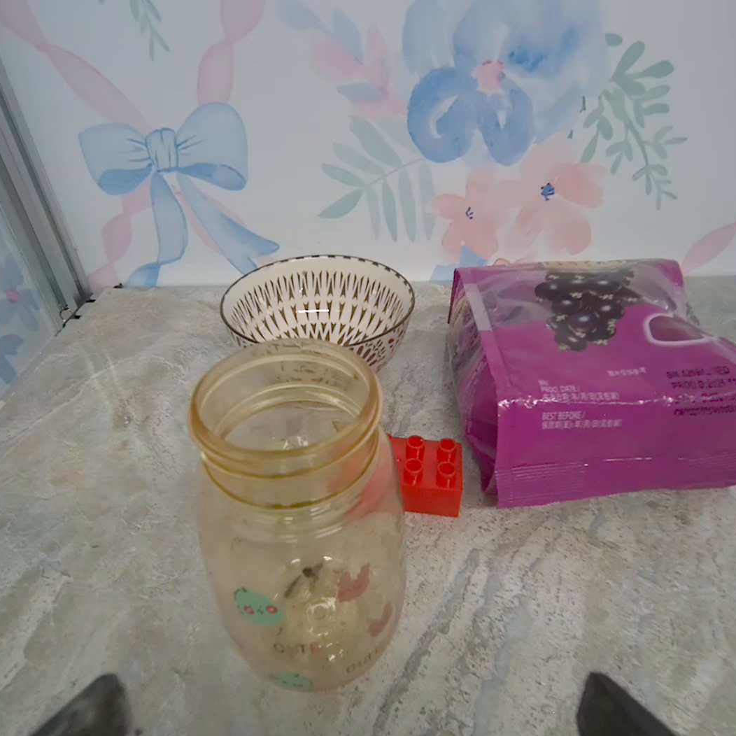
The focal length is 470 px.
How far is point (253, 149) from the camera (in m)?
0.403
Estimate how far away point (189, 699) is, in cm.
18.0
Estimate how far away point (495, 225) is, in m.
0.433
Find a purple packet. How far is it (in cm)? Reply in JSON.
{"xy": [609, 399], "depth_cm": 19.9}
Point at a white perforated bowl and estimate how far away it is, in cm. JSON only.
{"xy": [343, 301], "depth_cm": 32.2}
